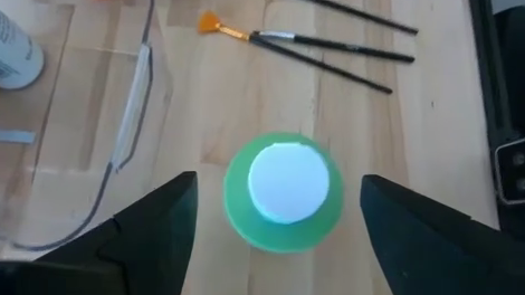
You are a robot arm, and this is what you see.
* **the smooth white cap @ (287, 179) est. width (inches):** 1.1
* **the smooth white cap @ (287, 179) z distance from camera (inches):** 4.8
